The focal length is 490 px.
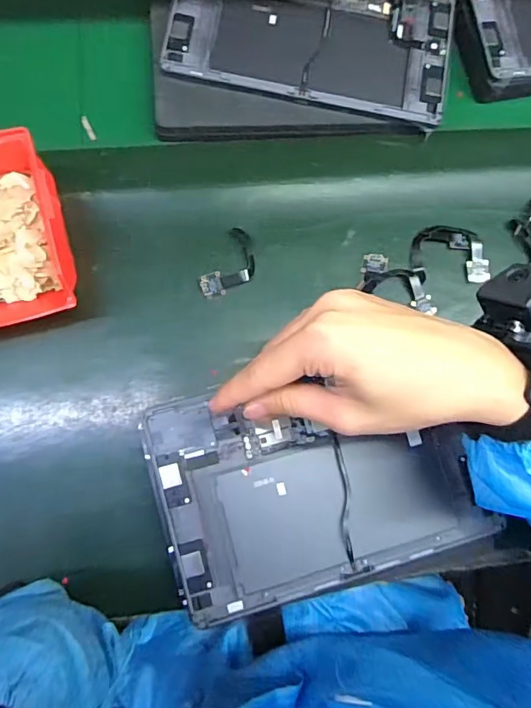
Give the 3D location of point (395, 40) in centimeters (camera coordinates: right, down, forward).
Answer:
(12.1, -29.1, 45.8)

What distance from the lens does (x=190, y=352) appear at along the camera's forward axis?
42.4 centimetres

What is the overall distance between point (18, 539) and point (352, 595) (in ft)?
0.990

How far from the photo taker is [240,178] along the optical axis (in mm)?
442

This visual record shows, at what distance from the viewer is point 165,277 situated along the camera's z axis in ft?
1.395

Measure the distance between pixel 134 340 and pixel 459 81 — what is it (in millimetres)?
393

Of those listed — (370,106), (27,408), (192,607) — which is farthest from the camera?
(370,106)

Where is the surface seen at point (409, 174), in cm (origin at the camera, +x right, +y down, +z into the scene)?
(13.2, -16.4, 45.0)

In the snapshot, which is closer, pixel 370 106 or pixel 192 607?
pixel 192 607

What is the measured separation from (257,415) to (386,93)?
334mm

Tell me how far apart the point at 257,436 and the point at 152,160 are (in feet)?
0.855

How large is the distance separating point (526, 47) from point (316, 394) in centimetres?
42.7

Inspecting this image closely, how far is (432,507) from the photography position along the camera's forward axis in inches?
15.35

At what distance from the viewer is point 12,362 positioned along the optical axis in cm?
40.3

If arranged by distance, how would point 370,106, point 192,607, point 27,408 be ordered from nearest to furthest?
point 192,607 → point 27,408 → point 370,106

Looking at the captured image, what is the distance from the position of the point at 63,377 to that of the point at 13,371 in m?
0.039

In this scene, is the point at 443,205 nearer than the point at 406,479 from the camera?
No

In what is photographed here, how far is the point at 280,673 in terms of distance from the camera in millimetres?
382

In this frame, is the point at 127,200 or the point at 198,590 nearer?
the point at 198,590

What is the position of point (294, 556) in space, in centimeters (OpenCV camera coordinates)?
(2.2, 15.5, 37.7)

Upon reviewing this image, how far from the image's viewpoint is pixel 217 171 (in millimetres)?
441

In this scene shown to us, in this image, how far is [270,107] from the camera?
443 mm

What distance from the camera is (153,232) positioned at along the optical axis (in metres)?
0.429
